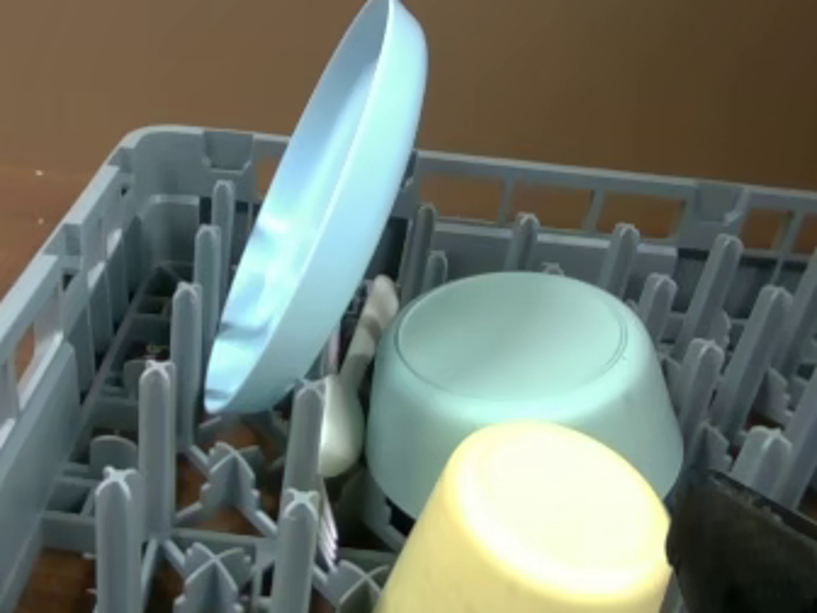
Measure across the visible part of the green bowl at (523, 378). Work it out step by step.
True span ≈ 10.1 cm
Edge pixels: (371, 404), (661, 375)
Span in pixels = √((661 - 371)² + (404 - 375)²) = 291 px
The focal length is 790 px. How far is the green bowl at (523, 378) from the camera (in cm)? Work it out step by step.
Distance from the camera = focal length × true span / span in pixels = 790 × 10.1 / 291 = 27.4 cm
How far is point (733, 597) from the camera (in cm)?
8.2
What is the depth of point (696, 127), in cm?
57.4
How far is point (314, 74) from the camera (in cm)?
58.1
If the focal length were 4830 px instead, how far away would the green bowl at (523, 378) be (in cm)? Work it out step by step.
Distance from the camera = focal length × true span / span in pixels = 4830 × 10.1 / 291 = 167.6 cm
